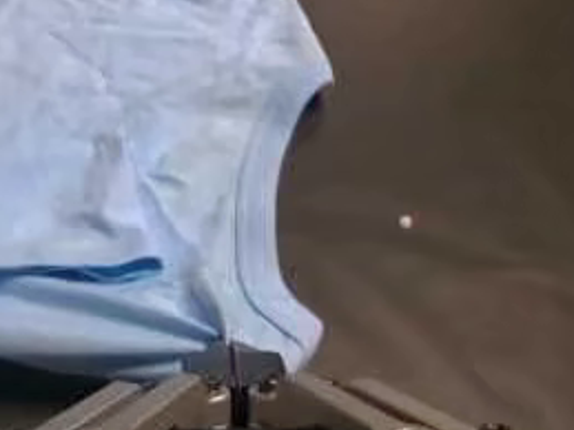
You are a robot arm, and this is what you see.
Q1. Taking depth into account, what's the distance between the surface at (207,176) and the surface at (477,340)?
A1. About 123 mm.

Q2. Let me know the depth of the surface at (158,118).
A2. Approximately 314 mm.

Q3. How far off is the surface at (559,351) from the surface at (158,118)?
A3. It comes to 186 mm.

